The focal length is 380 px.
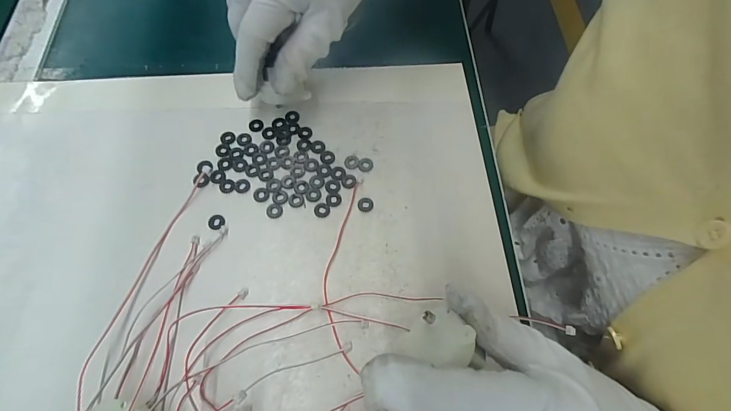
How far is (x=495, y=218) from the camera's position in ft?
0.859

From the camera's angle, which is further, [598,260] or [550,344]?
[598,260]

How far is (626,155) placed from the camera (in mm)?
195

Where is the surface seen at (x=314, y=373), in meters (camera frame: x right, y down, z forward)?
(-0.030, 0.097, 0.219)

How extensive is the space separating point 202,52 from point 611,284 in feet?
1.104

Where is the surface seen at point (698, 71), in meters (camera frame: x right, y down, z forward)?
(0.144, -0.058, 0.165)

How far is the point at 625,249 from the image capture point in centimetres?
20.5

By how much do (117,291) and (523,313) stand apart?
0.810 feet

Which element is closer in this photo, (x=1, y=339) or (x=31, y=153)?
(x=1, y=339)

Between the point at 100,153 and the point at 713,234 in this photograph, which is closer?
the point at 713,234

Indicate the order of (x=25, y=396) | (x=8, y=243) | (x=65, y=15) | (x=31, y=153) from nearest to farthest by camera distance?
1. (x=25, y=396)
2. (x=8, y=243)
3. (x=31, y=153)
4. (x=65, y=15)

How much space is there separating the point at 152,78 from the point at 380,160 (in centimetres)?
19.3

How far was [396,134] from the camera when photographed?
28.2 cm

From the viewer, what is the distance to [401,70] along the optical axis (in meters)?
0.310

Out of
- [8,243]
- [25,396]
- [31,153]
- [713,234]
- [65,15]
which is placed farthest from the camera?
[65,15]

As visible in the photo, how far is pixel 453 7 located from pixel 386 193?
19.5 centimetres

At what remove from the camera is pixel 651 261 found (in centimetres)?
19.3

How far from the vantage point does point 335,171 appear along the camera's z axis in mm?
271

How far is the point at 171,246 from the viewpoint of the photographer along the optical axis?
0.797ft

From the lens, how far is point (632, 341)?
0.684 ft

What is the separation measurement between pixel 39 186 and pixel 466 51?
1.090ft

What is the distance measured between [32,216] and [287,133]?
175 millimetres

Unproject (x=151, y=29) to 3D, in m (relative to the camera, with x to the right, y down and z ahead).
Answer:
(-0.182, -0.150, 0.323)
